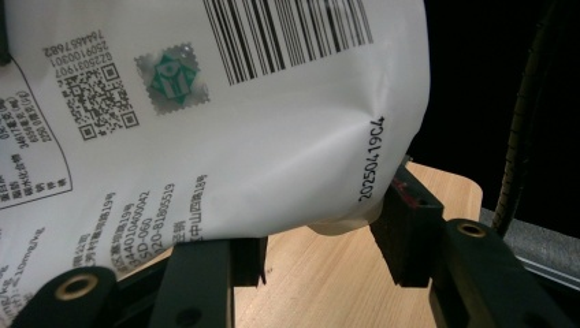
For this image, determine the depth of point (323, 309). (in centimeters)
20.3
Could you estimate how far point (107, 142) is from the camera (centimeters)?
7.1
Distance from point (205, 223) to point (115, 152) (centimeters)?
3.1
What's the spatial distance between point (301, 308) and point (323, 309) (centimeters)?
1.5
